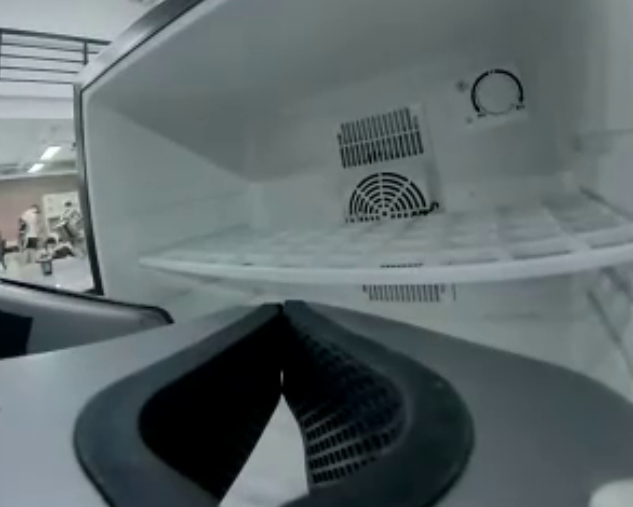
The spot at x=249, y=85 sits 0.257 m from the camera.
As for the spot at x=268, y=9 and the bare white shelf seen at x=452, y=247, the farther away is the bare white shelf seen at x=452, y=247.
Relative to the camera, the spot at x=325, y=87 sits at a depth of 0.301 m.
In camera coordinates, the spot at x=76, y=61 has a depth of 3.355 m.
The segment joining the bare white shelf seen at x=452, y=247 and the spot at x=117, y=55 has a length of 0.255 m.
